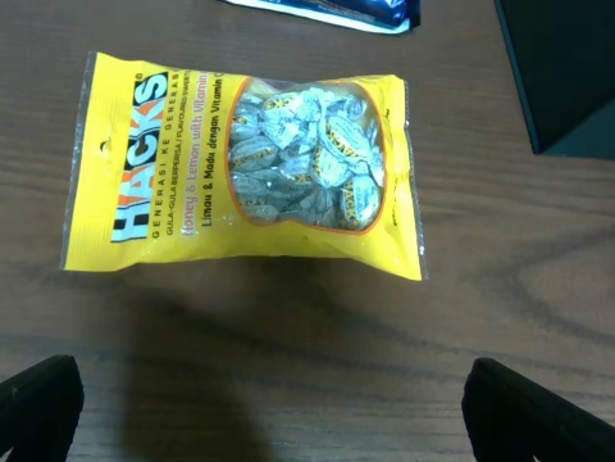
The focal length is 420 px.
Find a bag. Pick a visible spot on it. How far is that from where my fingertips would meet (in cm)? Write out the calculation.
Where the fingertips would meet: pixel (265, 379), depth: about 9.5 cm
Bag: pixel (233, 166), depth: about 18.6 cm
Ahead = object depth - fingertip depth = 18.6 - 9.5 = 9.1 cm
Right of the fingertips: about -1.5 cm
Down from the fingertips: about -6.3 cm
Distance = sqrt(ahead^2 + right^2 + down^2) = sqrt(9.1^2 + (-1.5)^2 + (-6.3)^2) = 11.2 cm
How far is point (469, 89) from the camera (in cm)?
25.9
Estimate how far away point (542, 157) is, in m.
0.245
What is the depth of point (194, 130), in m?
0.193
